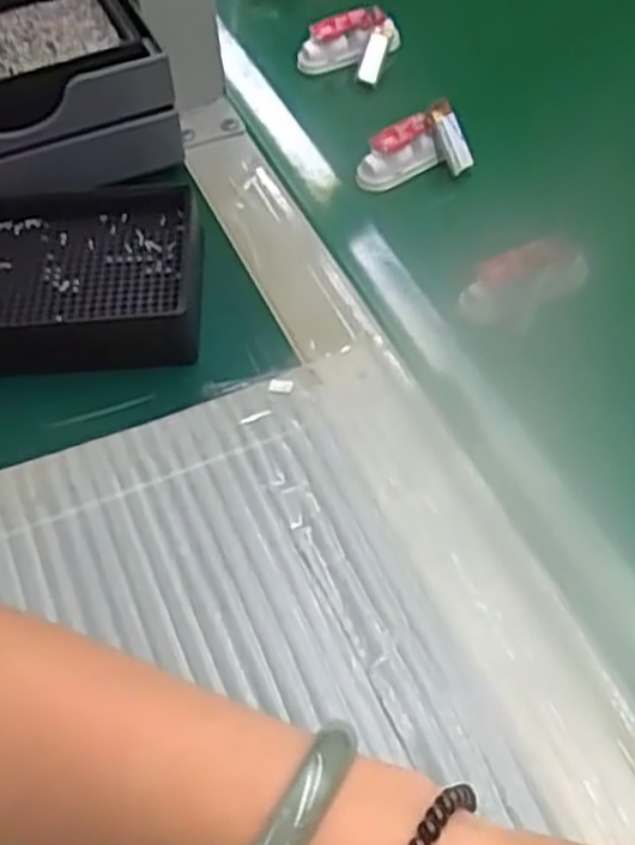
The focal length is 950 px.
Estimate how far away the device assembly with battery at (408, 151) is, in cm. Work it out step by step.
Opposite edges: (356, 182), (463, 132)
True span ≈ 6.1 cm
Apparent span = √((463 - 356)² + (182 - 132)²) = 118 px
Depth = focal length · true span / apparent span = 950 · 6.1 / 118 = 49.1 cm
